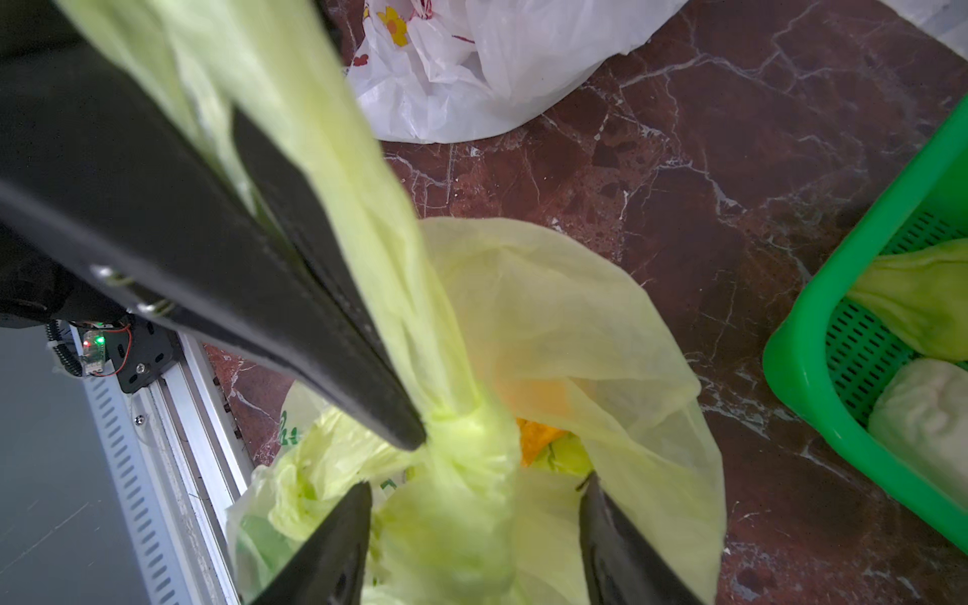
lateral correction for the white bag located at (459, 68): left
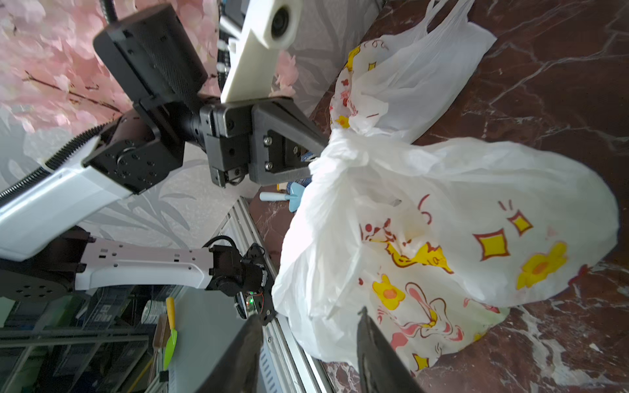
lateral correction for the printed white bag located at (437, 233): right
